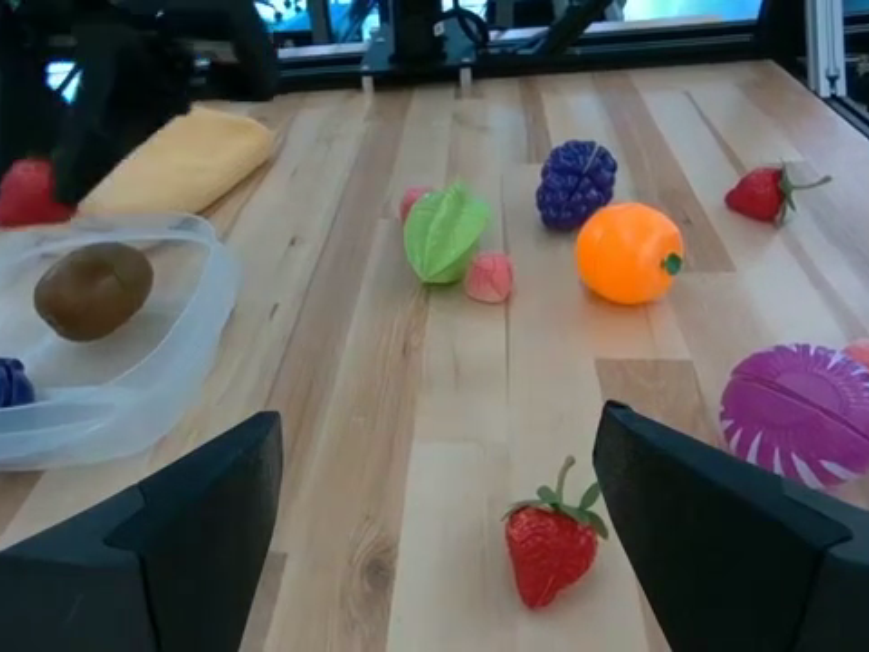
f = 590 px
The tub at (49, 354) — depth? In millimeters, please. It's 344 mm away.
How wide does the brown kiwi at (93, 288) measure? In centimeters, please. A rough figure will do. I'd say 6 cm.
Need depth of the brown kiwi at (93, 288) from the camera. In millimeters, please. That's 317 mm.
